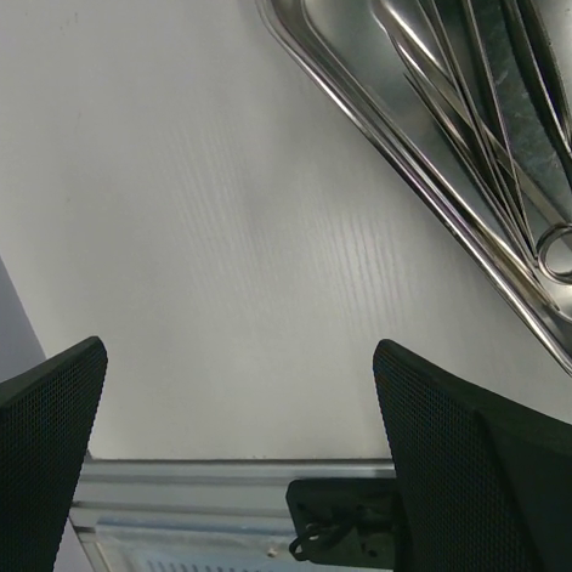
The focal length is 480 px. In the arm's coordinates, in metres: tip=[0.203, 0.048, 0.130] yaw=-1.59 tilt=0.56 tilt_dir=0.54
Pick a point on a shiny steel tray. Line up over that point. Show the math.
Shiny steel tray: pixel (329, 30)
Spot straight below the gripper: (311, 241)
Gap right in the image ~ 0.003 m
Gap up in the image ~ 0.100 m
Image right, in the arm's axes = (cos(yaw), sin(yaw)) = (cos(-1.59), sin(-1.59)) = (-0.019, -1.000)
Image up, in the arm's axes = (-sin(yaw), cos(yaw)) = (1.000, -0.019)
Move = gap right * image right + gap up * image up = 0.003 * (-0.019, -1.000) + 0.100 * (1.000, -0.019) = (0.100, -0.005) m
Target = tip + move = (0.203, 0.048) + (0.100, -0.005) = (0.303, 0.043) m
Distance to move = sqrt(0.100**2 + (-0.005)**2) = 0.100 m
Lined up before moving (within 0.02 m)? 0.100 >= 0.02, so no
